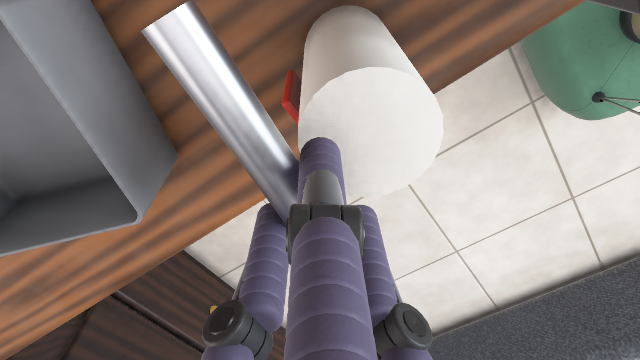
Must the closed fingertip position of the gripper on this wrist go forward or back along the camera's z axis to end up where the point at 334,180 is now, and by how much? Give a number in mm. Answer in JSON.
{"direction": "back", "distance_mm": 28}

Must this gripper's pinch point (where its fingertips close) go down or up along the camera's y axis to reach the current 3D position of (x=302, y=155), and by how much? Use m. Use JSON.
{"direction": "up", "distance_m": 0.021}

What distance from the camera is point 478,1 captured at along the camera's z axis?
0.806 feet

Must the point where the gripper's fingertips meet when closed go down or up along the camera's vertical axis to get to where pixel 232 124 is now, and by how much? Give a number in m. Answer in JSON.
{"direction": "up", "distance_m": 0.029}

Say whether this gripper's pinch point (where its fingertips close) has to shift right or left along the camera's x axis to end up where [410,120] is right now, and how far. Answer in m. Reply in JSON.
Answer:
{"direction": "right", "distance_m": 0.037}

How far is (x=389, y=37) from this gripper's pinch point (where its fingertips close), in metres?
0.114

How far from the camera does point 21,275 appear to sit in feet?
1.261

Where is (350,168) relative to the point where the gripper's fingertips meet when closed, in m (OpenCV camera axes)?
(0.014, -0.018, 0.032)

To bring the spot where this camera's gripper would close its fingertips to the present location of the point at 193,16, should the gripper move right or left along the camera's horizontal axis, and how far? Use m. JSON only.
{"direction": "left", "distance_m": 0.031}

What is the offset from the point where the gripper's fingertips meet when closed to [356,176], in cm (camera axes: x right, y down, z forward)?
(1.7, -1.4, 3.5)

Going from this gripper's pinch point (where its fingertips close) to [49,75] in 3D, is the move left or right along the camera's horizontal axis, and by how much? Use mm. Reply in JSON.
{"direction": "left", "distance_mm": 138}

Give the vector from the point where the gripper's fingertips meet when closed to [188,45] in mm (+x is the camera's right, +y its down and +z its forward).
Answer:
(-33, -47, -35)

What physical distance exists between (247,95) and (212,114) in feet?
0.037

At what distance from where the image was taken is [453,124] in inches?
46.35

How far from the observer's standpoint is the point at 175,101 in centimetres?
28.2

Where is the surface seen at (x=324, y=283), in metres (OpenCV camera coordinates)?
(0.001, 0.017, 0.061)

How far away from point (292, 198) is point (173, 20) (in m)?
0.060

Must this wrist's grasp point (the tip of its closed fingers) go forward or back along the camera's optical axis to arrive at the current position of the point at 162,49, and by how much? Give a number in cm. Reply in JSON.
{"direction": "back", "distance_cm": 3.4}

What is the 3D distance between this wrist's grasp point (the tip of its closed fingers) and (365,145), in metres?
0.042

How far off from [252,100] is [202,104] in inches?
0.55
